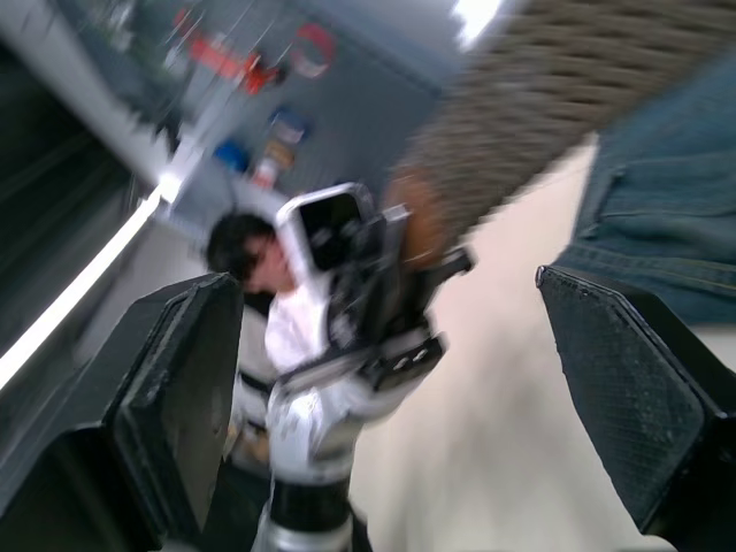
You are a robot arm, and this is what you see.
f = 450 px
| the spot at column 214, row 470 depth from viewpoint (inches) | 3.0 |
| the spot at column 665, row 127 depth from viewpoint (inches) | 13.3 |
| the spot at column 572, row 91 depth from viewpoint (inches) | 3.9 |
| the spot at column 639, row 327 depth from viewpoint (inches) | 2.7 |
